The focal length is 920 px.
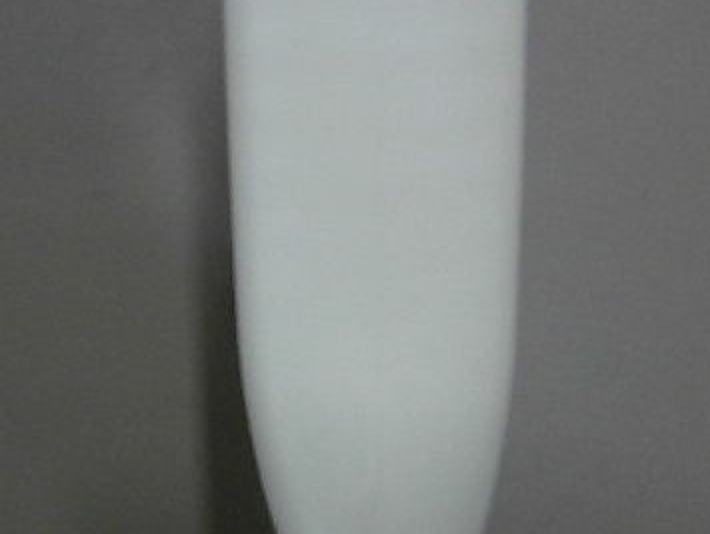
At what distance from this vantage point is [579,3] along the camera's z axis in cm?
32.2

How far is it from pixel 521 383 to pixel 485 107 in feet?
0.80

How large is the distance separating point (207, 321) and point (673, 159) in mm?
179

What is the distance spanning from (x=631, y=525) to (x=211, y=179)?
0.710 ft

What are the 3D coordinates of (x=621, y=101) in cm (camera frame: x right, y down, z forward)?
(9.3, -5.9, 33.3)

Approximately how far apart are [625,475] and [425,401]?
280 mm

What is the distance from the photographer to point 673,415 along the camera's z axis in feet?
1.21

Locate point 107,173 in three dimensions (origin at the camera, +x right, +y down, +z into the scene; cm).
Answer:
(-8.8, -3.3, 32.3)

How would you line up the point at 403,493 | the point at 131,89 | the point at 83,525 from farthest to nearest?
1. the point at 83,525
2. the point at 131,89
3. the point at 403,493

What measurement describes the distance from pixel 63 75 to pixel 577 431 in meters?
0.23

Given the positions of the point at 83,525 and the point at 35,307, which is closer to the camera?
the point at 35,307

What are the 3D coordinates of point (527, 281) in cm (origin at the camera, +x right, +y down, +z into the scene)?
(6.3, 0.5, 34.7)

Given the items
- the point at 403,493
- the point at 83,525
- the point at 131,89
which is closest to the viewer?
the point at 403,493

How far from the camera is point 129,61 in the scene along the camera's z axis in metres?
0.31

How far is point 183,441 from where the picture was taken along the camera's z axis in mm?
353

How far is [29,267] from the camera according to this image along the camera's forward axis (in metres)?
0.33

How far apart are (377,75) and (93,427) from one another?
0.26 metres

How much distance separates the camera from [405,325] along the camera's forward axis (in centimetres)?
11.9

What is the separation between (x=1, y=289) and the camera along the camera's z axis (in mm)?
330

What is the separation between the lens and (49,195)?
1.059 feet

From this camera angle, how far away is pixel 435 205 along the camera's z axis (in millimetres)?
122

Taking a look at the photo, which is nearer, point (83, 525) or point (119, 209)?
point (119, 209)

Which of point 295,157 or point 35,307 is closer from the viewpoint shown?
point 295,157
